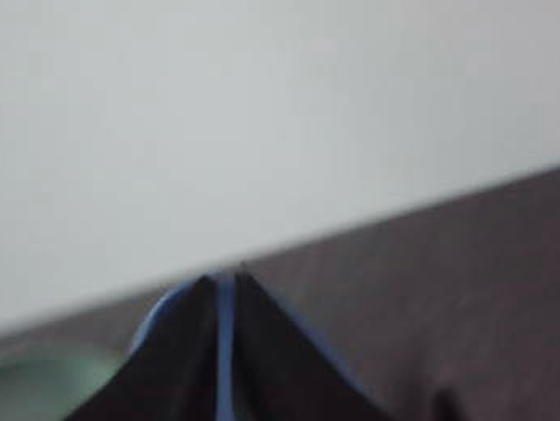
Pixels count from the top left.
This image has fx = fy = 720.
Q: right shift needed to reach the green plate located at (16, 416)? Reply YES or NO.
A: NO
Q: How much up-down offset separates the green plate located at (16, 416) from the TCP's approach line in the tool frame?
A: 10.6 inches down
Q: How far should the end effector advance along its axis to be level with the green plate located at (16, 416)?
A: 10.3 inches
